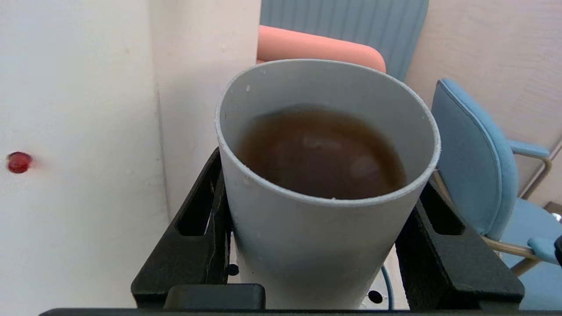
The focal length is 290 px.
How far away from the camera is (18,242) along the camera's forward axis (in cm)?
11.4

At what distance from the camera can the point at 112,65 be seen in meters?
0.10

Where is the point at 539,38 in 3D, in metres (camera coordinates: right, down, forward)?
(0.806, -0.383, 0.880)

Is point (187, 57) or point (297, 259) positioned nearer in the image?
point (297, 259)

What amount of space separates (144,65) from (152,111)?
0.72 inches

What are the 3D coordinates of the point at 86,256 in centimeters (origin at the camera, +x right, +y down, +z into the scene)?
(-8.8, 4.3, 12.8)

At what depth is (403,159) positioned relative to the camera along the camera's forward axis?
0.322 ft

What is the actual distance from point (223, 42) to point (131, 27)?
2.14 inches

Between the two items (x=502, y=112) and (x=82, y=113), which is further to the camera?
(x=502, y=112)

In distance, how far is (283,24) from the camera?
1.10m

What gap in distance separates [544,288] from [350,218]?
3.066ft

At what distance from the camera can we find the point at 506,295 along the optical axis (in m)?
0.06

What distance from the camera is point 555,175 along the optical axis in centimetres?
103.2

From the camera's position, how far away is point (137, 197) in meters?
0.13

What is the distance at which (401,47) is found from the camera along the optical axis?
3.294ft

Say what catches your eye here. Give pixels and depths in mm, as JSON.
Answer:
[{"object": "cup", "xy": [321, 250], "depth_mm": 72}]

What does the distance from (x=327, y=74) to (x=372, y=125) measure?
0.087 feet

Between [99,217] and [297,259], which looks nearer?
[297,259]
